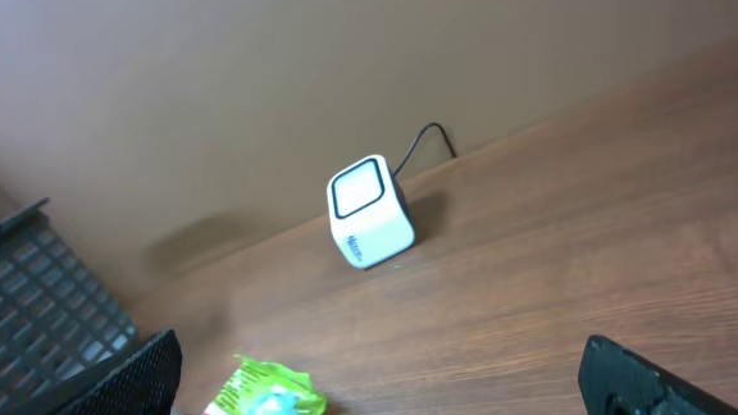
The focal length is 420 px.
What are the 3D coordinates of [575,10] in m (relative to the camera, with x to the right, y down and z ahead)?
(0.245, -0.233, 0.478)

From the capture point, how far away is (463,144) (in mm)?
605

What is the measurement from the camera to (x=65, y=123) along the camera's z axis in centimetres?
75.1

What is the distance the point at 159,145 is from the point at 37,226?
0.733 ft

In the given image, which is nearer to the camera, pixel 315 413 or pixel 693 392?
pixel 693 392

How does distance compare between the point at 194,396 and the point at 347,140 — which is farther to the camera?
the point at 347,140

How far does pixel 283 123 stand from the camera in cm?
65.2

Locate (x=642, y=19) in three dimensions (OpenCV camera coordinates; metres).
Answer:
(0.320, -0.219, 0.468)

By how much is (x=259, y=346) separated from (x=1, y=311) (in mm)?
317

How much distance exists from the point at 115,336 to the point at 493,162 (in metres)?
0.606

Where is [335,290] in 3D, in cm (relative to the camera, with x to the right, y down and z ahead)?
(-4.1, 10.0, 51.0)

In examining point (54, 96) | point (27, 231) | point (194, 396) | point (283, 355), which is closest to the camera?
point (283, 355)

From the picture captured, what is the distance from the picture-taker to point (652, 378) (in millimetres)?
70

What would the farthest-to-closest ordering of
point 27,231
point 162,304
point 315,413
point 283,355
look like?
point 162,304
point 27,231
point 283,355
point 315,413

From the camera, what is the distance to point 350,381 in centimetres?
36.8

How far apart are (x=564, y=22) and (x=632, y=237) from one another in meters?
0.300

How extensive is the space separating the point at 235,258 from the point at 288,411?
54.9 cm

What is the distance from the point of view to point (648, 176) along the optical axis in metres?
0.363

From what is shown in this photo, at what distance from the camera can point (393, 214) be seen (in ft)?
1.552

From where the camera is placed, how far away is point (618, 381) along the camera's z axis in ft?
0.258

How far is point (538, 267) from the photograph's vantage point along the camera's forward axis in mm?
352

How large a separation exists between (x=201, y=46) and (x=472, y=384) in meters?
0.575

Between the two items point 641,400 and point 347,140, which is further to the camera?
point 347,140
